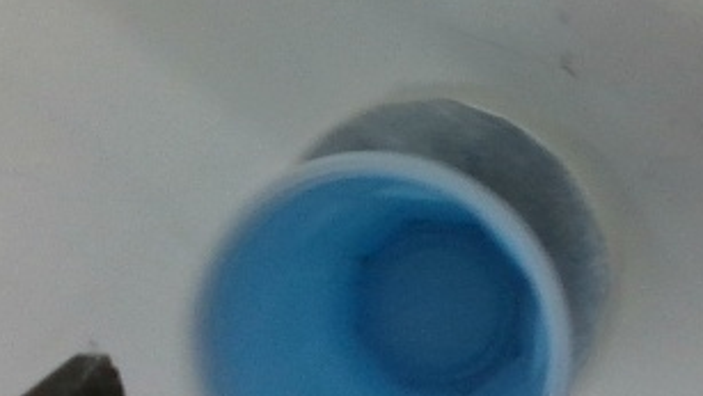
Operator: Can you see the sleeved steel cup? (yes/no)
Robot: No
Operator: I'd like to know the distance between the spot at (438, 294) and the spot at (482, 369). Use cm.
Robot: 2.0 centimeters
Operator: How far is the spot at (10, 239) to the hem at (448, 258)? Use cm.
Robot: Hem not found
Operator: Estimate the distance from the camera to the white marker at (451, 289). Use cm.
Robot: Not in frame
Operator: Give the pixel coordinates of the cup.
Robot: (390, 333)
